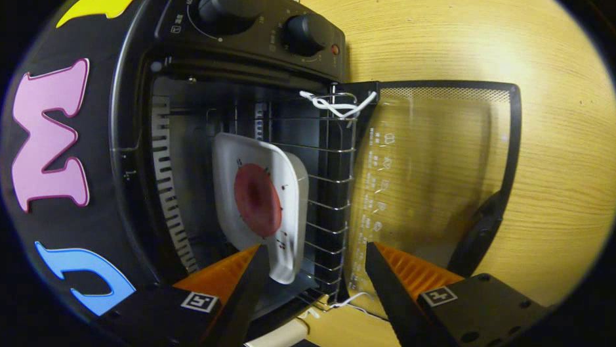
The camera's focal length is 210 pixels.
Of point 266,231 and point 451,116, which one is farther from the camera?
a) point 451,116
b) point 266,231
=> b) point 266,231
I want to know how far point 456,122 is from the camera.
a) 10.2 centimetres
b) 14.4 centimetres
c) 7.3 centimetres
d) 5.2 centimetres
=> b) 14.4 centimetres
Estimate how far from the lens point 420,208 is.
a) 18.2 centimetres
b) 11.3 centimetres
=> a) 18.2 centimetres
